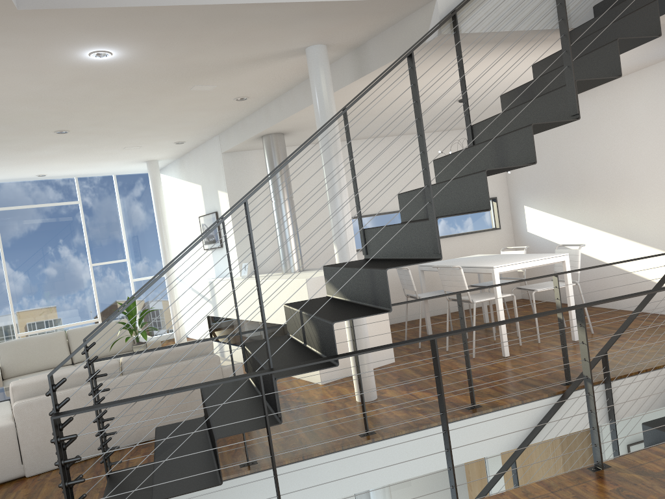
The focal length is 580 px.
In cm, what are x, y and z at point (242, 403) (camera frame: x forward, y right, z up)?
(246, -38, -59)

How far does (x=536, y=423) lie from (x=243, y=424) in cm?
209

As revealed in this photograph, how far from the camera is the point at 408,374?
4.46m

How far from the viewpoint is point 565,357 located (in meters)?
3.65

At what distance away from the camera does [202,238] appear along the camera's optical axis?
6.68 ft

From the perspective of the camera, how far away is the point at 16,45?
3084 millimetres

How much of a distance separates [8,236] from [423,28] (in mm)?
6151

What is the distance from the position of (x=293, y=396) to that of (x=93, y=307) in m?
4.59

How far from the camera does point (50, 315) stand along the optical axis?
297 inches

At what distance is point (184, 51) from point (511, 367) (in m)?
3.12

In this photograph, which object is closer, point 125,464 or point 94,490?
point 94,490

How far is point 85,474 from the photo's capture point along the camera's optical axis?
10.8 ft

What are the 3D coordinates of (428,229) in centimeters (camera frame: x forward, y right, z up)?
(237, 40, 14)

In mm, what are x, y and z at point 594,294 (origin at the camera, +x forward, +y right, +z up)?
(6062, 2759, -317)

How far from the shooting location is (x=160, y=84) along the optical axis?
4.14 m

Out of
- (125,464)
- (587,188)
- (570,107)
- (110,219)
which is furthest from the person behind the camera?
(110,219)

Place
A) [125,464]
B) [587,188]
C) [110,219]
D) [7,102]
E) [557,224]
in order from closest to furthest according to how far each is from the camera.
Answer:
[125,464]
[7,102]
[587,188]
[557,224]
[110,219]

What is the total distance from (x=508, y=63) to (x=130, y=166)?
16.6 ft

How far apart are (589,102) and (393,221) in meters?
2.44

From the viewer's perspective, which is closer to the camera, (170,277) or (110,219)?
(170,277)

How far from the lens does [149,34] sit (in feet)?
10.5

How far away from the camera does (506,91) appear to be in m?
5.16

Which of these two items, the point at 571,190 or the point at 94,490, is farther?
the point at 571,190
